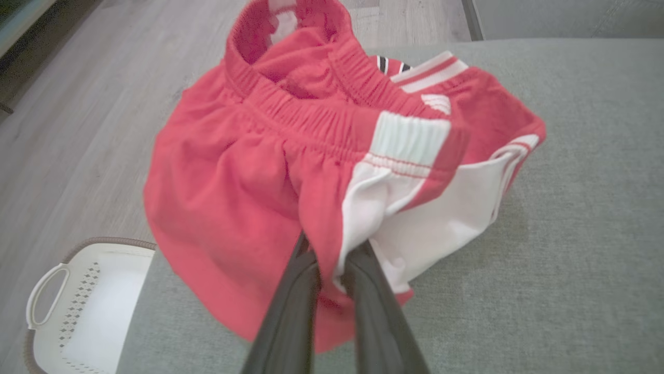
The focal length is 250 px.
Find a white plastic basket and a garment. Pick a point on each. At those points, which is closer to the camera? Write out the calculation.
White plastic basket: at (123, 255), depth ≈ 45.0 cm
Garment: at (309, 144), depth ≈ 10.5 cm
Depths: 10.5 < 45.0
Closer: garment
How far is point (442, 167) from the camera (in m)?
0.089
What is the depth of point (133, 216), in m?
0.711
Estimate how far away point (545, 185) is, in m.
0.155
